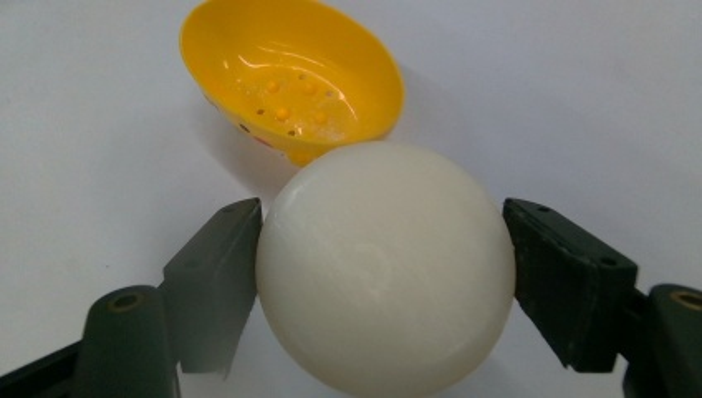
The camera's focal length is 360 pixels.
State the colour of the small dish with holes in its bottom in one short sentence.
The dish is yellow.
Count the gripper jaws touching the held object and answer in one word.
Two
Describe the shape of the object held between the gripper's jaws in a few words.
Round, like a ball
Is the white ball at <384, 269> less than 11cm away from where the picture was taken?
yep
